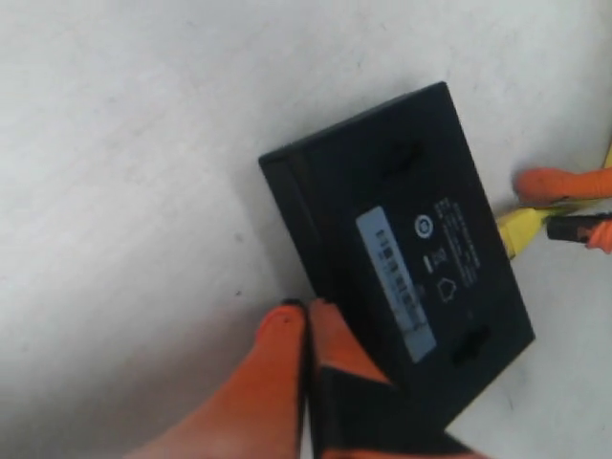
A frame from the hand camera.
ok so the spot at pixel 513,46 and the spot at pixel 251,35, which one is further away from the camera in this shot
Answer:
The spot at pixel 513,46 lies farther out.
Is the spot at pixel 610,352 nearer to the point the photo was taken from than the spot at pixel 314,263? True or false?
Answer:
False
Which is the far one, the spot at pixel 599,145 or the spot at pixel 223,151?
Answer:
The spot at pixel 599,145 is further.
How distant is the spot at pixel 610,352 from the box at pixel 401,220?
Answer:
Somewhere around 17.3 cm.
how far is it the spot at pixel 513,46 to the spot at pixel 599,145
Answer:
My estimate is 7.5 cm.
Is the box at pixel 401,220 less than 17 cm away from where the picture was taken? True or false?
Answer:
True
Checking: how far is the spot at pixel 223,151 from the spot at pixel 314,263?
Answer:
Around 3.7 cm, point to point.
